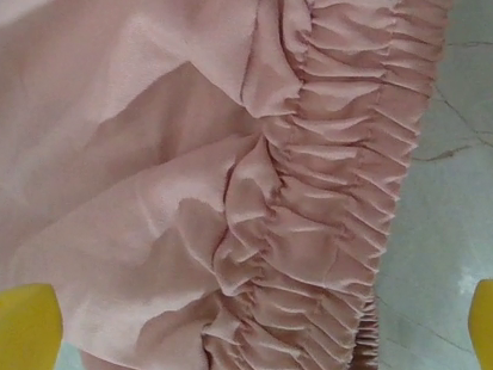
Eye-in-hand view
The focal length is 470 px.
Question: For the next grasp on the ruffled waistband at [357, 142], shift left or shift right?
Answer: Right

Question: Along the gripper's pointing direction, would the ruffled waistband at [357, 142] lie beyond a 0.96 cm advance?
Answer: Yes

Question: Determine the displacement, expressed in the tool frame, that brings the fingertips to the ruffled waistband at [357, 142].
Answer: Right: 2.1 cm / up: 2.5 cm / forward: 2.4 cm

